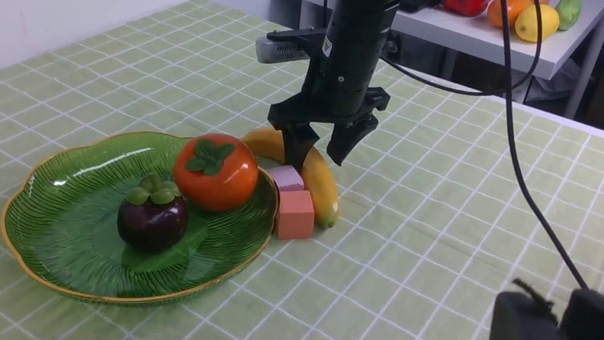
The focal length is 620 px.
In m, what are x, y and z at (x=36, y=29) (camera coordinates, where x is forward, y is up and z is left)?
(0.833, 0.186, 0.351)

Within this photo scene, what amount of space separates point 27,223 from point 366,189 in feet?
1.090

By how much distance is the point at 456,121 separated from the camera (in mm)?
798

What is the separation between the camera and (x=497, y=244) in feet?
2.007

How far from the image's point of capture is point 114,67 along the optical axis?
2.725ft

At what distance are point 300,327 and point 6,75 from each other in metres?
0.528

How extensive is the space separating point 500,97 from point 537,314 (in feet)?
2.675

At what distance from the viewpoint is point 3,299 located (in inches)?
20.01

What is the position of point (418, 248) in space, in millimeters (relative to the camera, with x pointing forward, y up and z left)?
(598, -76, -113)

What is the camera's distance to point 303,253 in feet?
1.897

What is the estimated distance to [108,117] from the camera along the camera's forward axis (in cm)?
73.2

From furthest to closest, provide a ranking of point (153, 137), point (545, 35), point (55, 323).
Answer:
1. point (545, 35)
2. point (153, 137)
3. point (55, 323)

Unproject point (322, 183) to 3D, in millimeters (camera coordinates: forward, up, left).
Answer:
(606, -13, -20)

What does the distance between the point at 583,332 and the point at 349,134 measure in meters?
0.520

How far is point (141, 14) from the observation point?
3.168 feet

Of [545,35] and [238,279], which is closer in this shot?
[238,279]

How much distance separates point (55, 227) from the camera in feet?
1.871

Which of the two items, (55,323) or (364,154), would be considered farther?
(364,154)

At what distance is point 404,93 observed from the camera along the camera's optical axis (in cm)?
84.9

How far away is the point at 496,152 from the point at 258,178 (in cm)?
31.2

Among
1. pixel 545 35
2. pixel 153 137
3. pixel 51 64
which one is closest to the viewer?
pixel 153 137

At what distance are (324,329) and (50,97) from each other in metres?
0.459

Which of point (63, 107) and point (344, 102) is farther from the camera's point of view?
point (63, 107)
